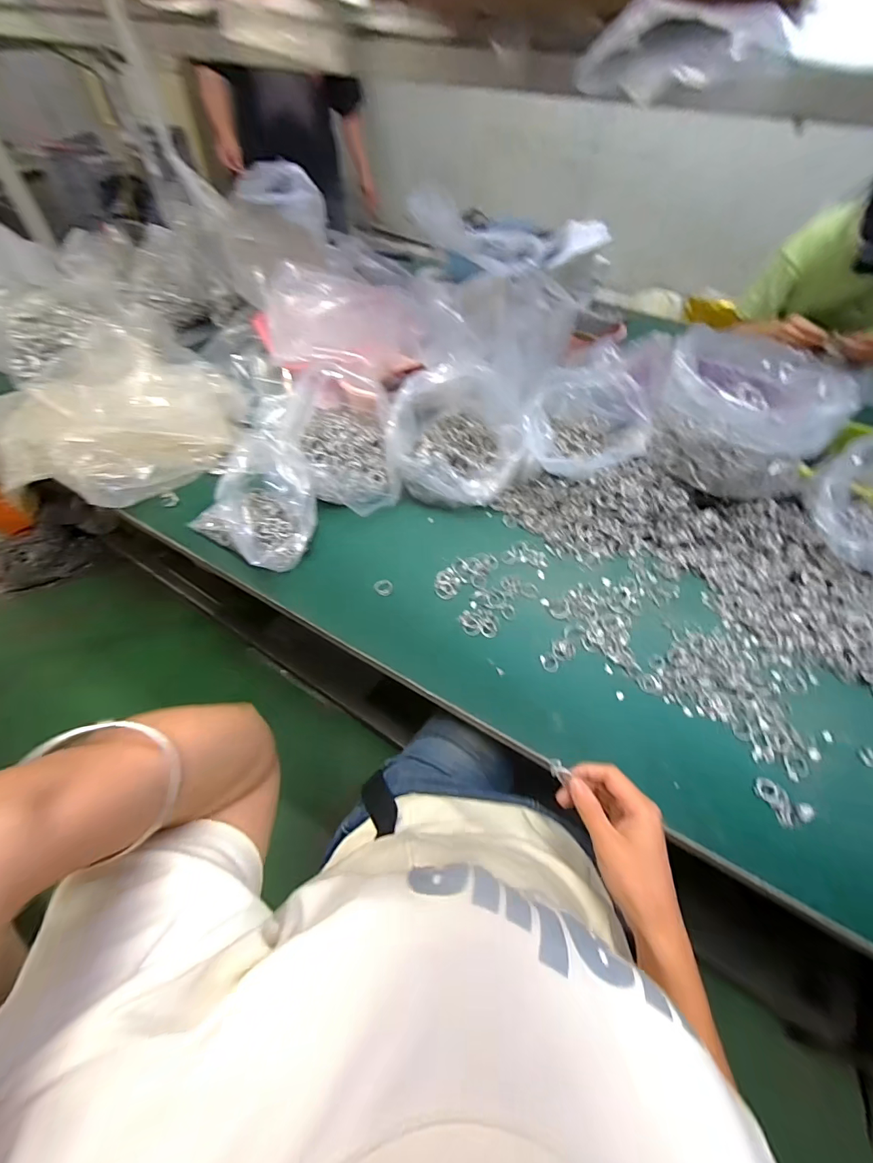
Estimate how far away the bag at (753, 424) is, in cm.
57.0
